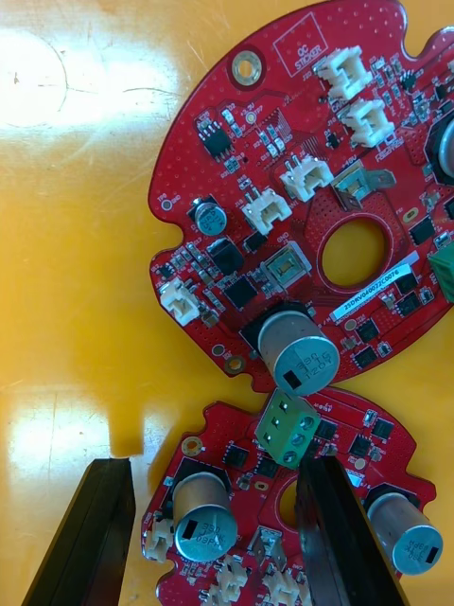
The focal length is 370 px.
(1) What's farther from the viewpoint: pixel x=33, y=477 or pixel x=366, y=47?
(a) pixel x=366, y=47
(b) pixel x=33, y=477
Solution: (b) pixel x=33, y=477
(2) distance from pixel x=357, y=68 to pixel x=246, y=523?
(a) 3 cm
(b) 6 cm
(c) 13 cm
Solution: (c) 13 cm
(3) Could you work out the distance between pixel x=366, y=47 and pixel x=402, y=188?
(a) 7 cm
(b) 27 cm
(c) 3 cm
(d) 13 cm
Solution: (c) 3 cm
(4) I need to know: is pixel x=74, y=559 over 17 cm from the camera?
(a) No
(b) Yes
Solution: (a) No
